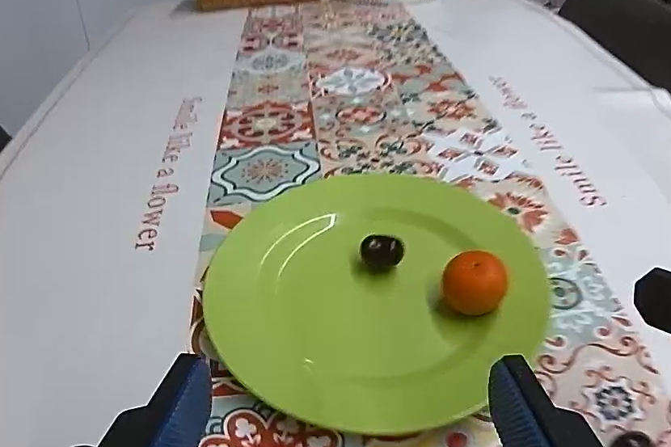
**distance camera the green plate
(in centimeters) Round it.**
around 29 cm

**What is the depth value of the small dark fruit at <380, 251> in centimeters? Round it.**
around 32 cm

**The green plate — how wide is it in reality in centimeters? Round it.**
around 21 cm

